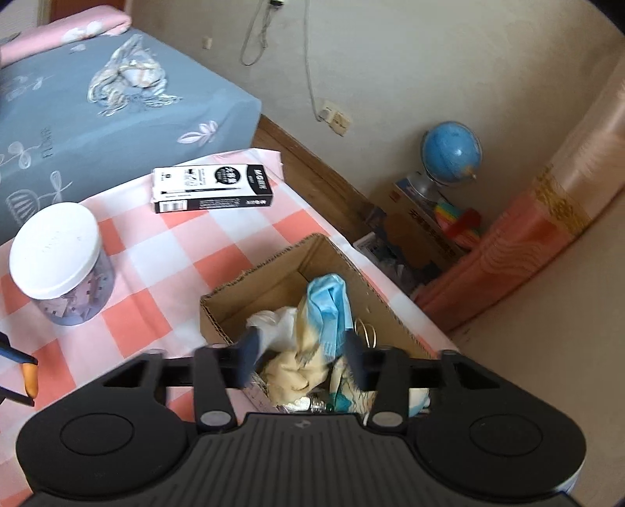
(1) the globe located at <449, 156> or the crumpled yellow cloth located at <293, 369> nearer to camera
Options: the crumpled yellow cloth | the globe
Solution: the crumpled yellow cloth
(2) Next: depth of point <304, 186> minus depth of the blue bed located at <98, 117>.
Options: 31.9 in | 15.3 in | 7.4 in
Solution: 31.9 in
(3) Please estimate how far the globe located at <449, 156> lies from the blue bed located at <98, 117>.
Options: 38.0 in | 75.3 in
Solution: 38.0 in
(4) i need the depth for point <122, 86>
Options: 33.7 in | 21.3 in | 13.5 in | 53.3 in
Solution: 21.3 in
